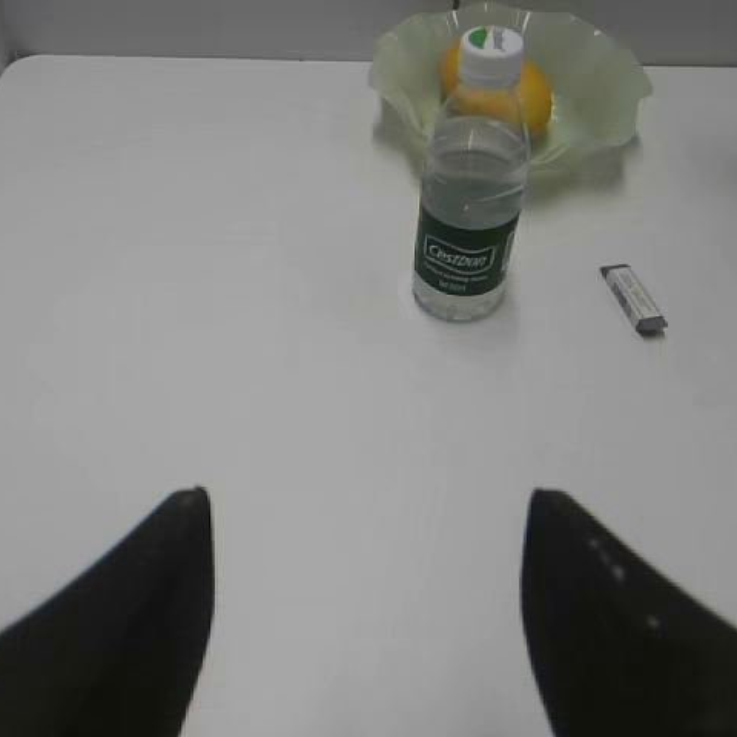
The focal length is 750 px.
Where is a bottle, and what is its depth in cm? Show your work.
Location: (473, 188)
Opposite edges: (425, 165), (525, 182)
Size in pixels = sqrt((525 - 425)^2 + (182 - 165)^2) = 101 px
Real size ≈ 5.5 cm
Depth = focal length * real size / size in pixels = 750 * 5.5 / 101 = 40.8 cm
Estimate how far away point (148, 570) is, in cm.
9.1
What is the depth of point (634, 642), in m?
0.077
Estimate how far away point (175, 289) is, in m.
0.493
